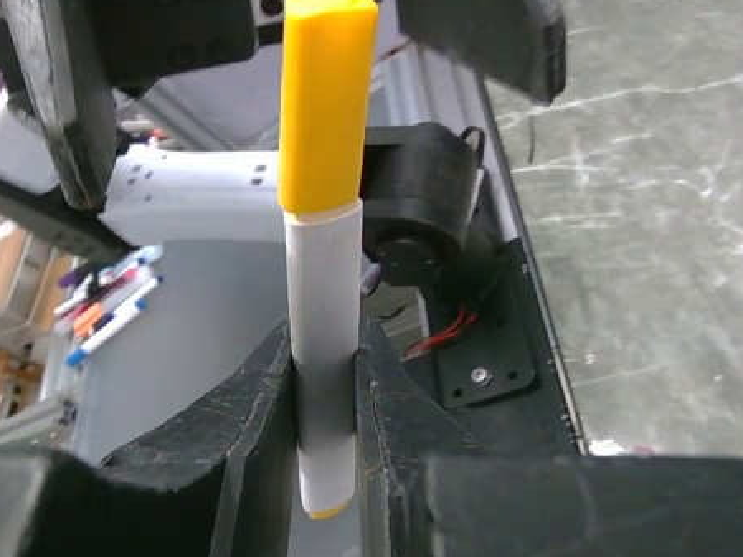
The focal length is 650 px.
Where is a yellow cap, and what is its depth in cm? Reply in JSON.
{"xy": [329, 19], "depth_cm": 7.8}
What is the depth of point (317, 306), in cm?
10.9
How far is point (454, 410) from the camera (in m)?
0.442
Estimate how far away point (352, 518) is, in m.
0.449
